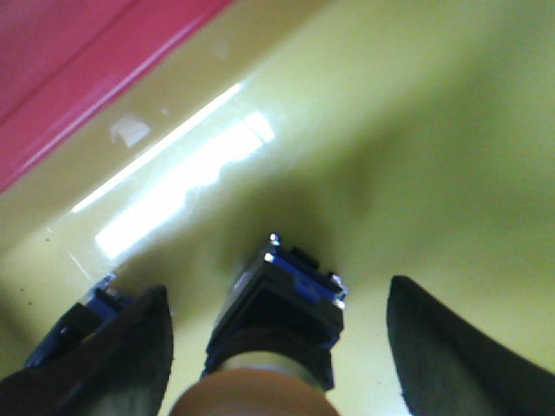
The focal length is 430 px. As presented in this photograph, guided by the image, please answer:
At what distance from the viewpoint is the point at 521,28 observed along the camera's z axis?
0.128 m

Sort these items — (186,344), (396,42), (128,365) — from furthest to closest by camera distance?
1. (186,344)
2. (396,42)
3. (128,365)

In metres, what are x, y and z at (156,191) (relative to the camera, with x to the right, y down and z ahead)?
(-0.042, -0.002, 0.153)

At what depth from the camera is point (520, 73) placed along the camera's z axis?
13.2 cm

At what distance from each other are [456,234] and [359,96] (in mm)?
58

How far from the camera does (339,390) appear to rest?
0.554 feet

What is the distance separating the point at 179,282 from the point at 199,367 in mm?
37

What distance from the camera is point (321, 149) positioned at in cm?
14.4

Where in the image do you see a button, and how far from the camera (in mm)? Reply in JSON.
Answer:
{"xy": [290, 299], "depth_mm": 120}

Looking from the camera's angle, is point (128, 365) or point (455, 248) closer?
point (128, 365)

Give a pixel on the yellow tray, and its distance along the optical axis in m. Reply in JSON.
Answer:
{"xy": [416, 156], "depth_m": 0.142}

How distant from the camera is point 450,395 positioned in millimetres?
80

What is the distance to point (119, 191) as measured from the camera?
0.506 ft

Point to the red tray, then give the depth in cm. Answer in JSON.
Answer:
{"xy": [61, 70], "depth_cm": 14.2}

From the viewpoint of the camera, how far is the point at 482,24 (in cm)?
12.9

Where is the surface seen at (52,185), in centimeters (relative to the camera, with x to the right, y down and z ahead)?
(-7.6, -0.4, 14.7)

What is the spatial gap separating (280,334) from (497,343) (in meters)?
0.053

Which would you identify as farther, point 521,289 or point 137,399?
point 521,289

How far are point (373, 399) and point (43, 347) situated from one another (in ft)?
0.397

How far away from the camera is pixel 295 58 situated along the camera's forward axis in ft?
0.448
